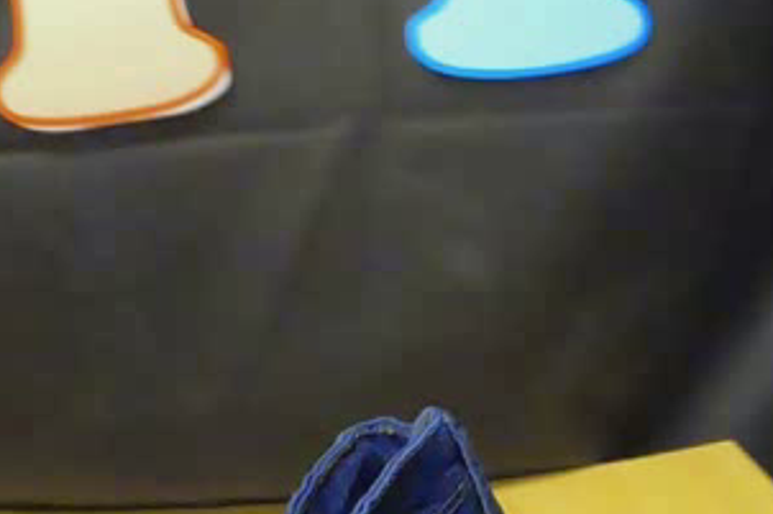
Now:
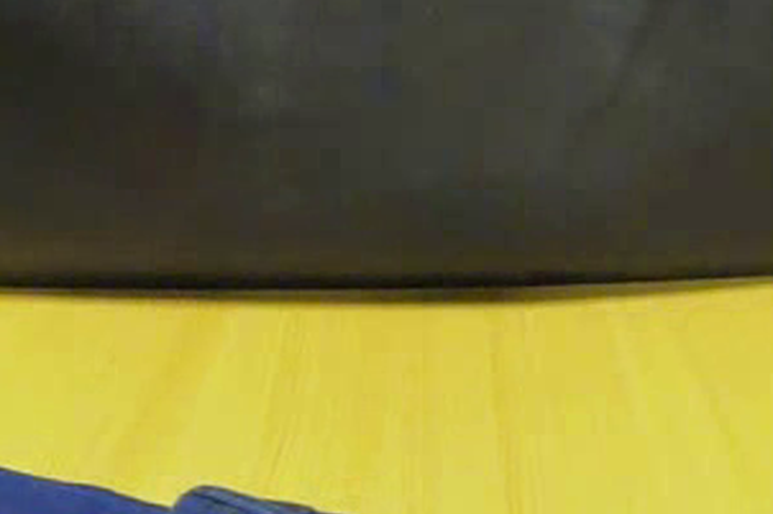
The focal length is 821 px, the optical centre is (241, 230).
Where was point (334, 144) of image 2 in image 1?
[25, 394]
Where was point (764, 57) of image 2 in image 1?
[428, 290]
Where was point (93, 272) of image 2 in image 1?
out of view
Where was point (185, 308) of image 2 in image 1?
out of view
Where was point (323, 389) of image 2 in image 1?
out of view
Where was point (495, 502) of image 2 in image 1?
out of view
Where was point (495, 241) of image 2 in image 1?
[185, 472]
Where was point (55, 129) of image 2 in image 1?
out of view
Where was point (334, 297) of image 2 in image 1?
out of view
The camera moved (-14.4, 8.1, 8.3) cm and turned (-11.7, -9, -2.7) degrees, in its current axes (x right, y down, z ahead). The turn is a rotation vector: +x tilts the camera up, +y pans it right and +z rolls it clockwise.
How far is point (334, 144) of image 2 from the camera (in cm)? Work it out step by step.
Match in image 1: (25, 394)
Lens distortion: too large to triangulate
Depth ≈ 59.6 cm
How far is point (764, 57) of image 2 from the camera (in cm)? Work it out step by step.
Match in image 1: (428, 290)
Lens distortion: too large to triangulate
Depth ≈ 50.3 cm
